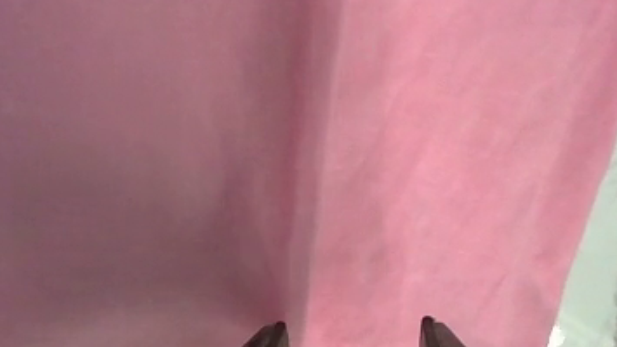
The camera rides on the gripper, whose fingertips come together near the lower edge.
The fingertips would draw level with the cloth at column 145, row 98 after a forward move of 25 mm.
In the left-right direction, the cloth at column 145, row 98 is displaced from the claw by 38 mm left.
